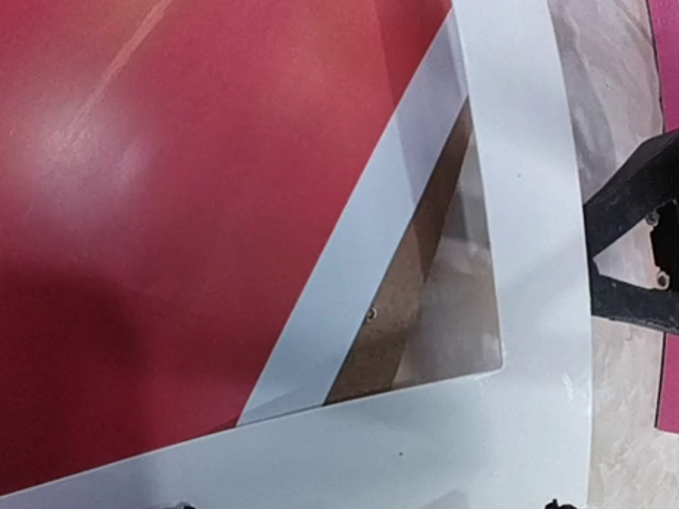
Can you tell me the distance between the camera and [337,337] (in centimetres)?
11.4

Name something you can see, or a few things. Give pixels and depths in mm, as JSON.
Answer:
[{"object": "white mat board", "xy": [378, 473], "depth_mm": 116}]

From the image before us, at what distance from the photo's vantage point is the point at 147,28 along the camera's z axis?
3.71 inches

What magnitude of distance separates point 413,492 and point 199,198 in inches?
3.43

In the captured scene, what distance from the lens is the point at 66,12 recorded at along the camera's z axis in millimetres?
86

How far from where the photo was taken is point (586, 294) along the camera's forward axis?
12.6 centimetres

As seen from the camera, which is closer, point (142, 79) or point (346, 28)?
point (142, 79)

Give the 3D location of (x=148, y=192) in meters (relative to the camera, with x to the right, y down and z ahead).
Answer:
(-0.037, -0.012, 0.095)

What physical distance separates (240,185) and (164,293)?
27mm

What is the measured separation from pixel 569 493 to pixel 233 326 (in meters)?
0.118

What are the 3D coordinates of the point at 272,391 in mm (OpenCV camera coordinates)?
(-14, 29, 106)

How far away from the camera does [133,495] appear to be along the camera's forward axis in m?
0.089

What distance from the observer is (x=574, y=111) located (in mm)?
176

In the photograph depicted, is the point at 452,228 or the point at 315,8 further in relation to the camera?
the point at 452,228

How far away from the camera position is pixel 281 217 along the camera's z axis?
4.28 inches

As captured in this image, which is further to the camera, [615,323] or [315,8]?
[615,323]

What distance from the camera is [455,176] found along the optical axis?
13.7cm
